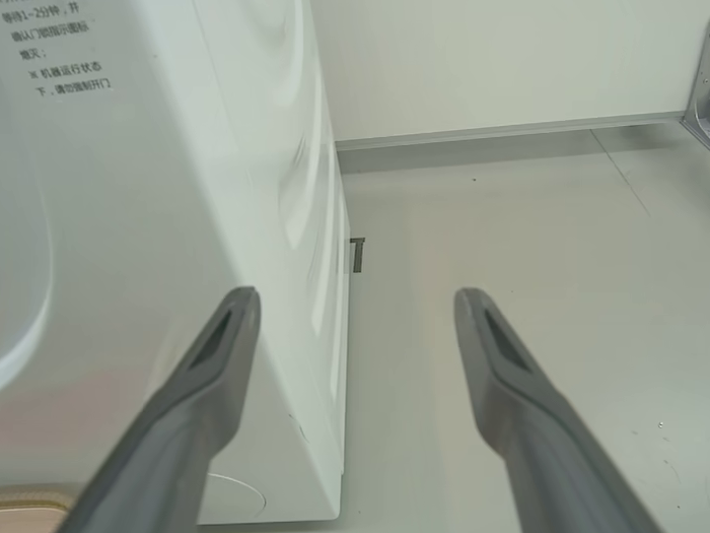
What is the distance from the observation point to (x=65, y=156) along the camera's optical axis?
0.200m

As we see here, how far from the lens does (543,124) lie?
850 mm

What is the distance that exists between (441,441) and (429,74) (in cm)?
56.3

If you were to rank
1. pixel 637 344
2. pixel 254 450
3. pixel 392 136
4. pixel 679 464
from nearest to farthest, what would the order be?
pixel 254 450 < pixel 679 464 < pixel 637 344 < pixel 392 136

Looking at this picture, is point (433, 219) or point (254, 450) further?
point (433, 219)

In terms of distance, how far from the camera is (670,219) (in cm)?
74.2

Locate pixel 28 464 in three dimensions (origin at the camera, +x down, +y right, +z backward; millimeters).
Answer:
(151, -250, -357)

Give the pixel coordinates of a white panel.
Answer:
(500, 5)

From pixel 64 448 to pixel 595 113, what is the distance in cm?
86.8

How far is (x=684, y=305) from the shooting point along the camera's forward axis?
0.617 m

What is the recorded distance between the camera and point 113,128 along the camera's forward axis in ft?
0.637

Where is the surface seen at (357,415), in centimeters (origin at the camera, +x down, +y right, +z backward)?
(16.7, 0.1, -55.0)

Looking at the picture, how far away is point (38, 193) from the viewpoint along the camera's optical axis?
0.693 feet

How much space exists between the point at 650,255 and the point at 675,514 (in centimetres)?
37.3

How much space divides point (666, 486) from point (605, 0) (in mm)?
648

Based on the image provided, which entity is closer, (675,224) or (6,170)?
(6,170)

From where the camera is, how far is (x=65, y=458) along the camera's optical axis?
352 mm

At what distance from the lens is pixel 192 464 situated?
71mm
